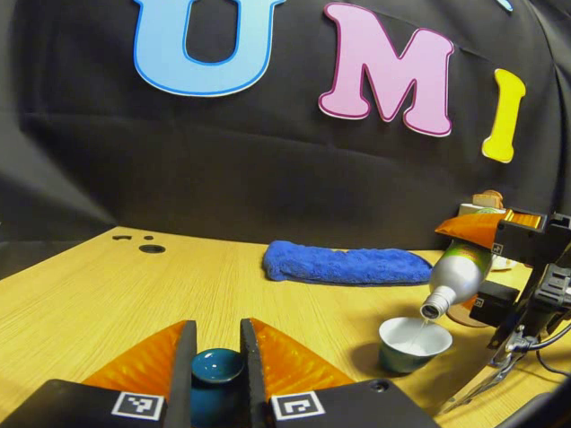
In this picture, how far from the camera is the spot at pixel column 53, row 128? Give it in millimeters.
472 mm.

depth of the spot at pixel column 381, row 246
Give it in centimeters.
73.9 cm.

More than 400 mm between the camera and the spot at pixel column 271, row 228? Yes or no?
Yes.

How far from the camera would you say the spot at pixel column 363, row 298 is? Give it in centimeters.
44.7 cm.

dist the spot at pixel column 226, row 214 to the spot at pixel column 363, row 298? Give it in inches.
14.4 in.

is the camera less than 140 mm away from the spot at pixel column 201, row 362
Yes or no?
Yes.

